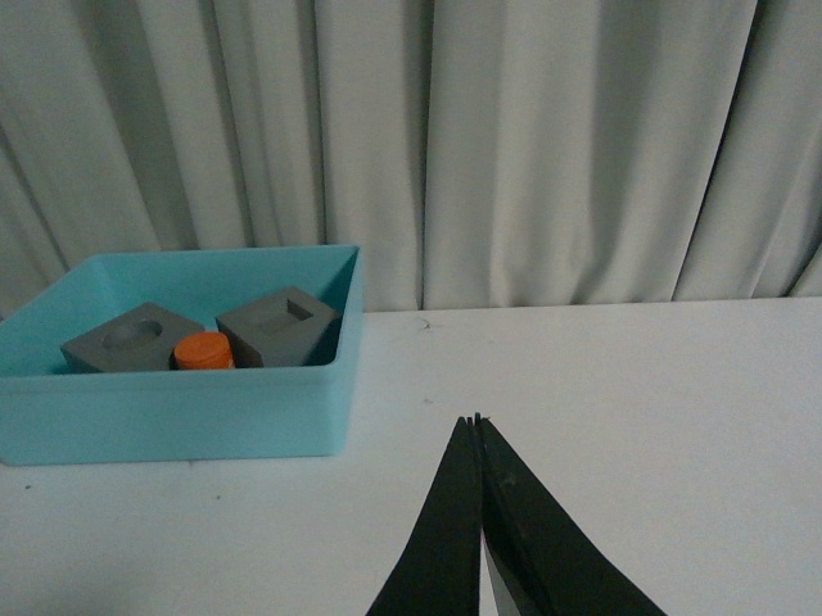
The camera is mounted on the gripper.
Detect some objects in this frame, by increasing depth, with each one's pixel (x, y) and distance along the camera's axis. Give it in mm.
1. orange cylinder: [206, 349], 439 mm
2. gray curtain: [519, 152], 537 mm

